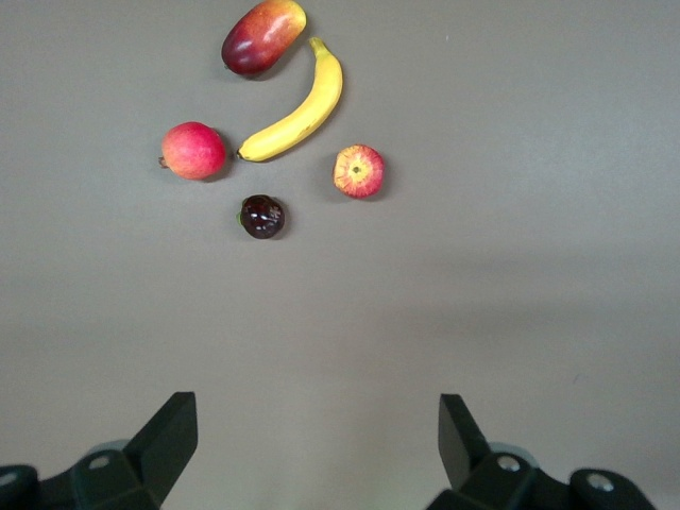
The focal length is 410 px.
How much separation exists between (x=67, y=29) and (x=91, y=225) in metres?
0.276

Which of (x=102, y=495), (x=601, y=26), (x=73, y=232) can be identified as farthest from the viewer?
(x=73, y=232)

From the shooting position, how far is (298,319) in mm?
615

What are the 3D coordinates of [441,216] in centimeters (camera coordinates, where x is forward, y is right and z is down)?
(58.9, 14.0, -6.2)

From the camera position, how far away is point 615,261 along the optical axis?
587 mm

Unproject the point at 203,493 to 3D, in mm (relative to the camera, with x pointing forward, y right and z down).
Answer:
(656, -225, 376)

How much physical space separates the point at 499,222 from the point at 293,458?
18.77 inches

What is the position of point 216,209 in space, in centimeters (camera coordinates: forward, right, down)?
(59.9, -18.5, -7.2)

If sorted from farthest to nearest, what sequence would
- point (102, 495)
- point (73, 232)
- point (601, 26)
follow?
point (73, 232), point (601, 26), point (102, 495)

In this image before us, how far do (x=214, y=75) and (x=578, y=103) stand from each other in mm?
509

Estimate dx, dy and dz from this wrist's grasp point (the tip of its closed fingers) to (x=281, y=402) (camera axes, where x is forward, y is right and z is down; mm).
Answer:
(468, -86, 157)

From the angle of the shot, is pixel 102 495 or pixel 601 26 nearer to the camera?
pixel 102 495

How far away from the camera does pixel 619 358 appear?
60.5 centimetres

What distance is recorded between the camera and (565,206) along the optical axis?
1.905ft

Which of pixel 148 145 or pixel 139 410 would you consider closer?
pixel 148 145

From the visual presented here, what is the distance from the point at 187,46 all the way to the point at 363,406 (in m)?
0.583

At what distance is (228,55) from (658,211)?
62.7 centimetres

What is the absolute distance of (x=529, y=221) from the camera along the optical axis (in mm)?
585

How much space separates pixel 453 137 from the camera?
1.888ft

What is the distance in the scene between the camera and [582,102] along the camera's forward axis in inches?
22.19

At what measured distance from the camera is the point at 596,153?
0.571 meters

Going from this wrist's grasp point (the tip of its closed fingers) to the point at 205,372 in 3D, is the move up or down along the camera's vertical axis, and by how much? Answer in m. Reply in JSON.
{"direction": "down", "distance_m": 0.111}

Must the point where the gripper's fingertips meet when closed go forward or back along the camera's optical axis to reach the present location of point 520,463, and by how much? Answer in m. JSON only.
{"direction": "back", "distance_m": 0.060}

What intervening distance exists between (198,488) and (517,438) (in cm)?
51.0

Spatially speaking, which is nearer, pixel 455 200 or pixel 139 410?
pixel 455 200

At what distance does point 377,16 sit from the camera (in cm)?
56.0

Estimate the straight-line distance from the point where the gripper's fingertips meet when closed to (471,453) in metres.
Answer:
0.068
